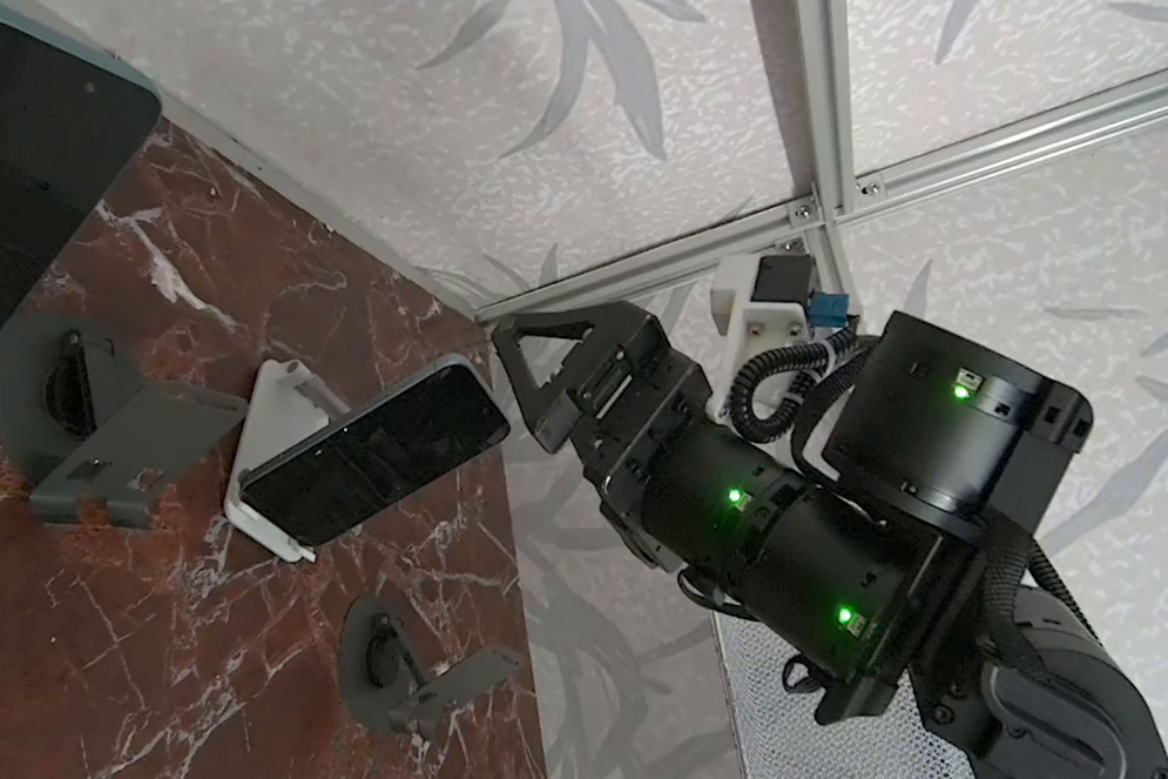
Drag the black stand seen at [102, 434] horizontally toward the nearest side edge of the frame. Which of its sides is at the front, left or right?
Left
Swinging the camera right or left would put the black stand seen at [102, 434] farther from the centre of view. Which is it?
Right
